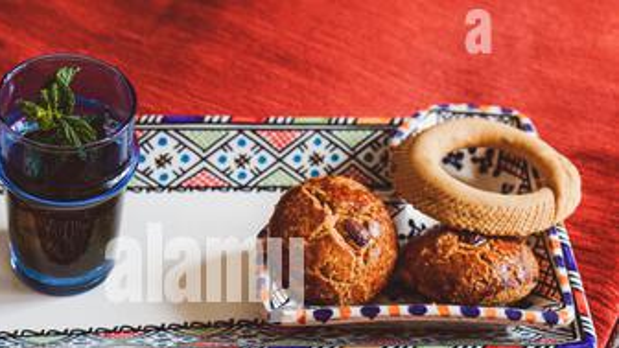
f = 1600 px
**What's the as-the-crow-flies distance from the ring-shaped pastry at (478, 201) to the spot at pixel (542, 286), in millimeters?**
Around 52 mm

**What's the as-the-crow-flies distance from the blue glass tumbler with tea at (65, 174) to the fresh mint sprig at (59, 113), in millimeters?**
Around 28 mm

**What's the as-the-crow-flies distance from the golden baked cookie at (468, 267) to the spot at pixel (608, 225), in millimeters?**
Around 118 mm

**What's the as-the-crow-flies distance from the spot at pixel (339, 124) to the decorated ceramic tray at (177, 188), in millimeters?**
Around 92 mm

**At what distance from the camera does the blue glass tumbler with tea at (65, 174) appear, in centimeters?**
Around 69.7 cm

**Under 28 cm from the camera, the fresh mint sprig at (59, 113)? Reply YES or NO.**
NO

